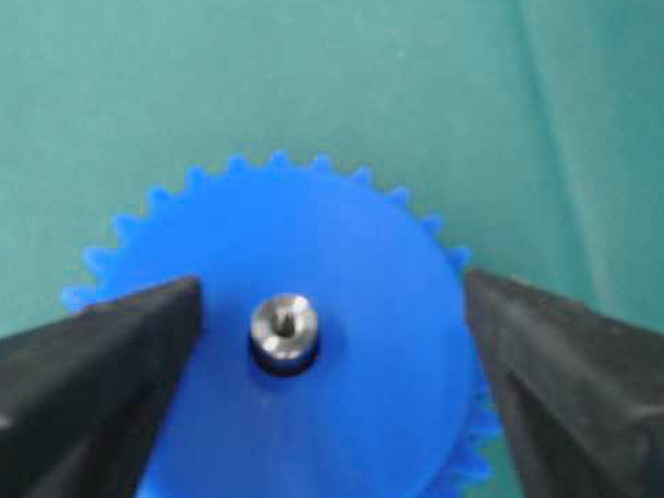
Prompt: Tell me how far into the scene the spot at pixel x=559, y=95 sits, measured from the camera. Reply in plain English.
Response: The camera is 224 mm from the spot at pixel x=559, y=95.

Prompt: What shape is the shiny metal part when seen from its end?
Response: Round, with a hole in the middle

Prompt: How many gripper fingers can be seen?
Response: Two

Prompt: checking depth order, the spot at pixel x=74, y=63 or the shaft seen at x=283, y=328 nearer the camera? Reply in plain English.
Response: It looks like the shaft seen at x=283, y=328 is nearer.

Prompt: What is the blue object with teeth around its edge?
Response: It is a gear.

